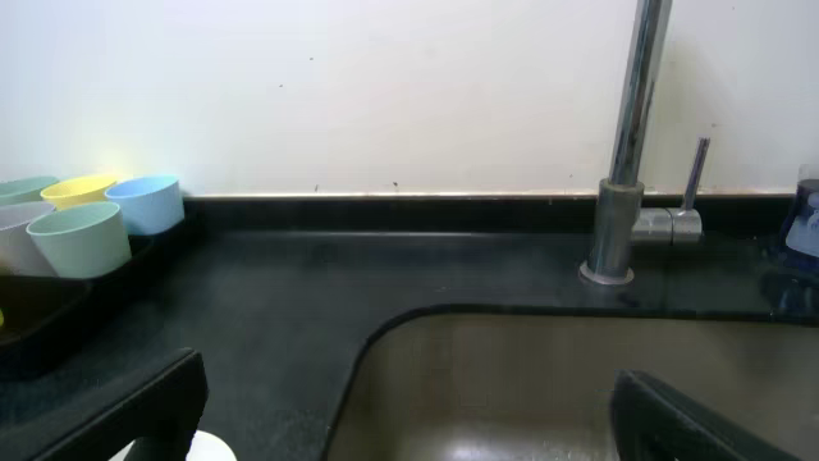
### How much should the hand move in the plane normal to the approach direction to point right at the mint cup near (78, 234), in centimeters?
Go 30.9 cm to the left and 10.6 cm down.

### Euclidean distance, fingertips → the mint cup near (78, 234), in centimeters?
I estimate 42.0 cm.

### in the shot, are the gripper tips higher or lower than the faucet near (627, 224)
The gripper tips are lower in the shot.

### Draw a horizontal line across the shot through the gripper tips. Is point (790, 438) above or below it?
In the shot, point (790, 438) is below the gripper tips.

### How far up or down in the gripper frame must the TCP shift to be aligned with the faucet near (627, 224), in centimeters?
The up/down move of the end effector in its own frame that lines it up with the faucet near (627, 224) is 9.0 cm down.

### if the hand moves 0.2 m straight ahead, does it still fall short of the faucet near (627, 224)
yes

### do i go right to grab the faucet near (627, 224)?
yes

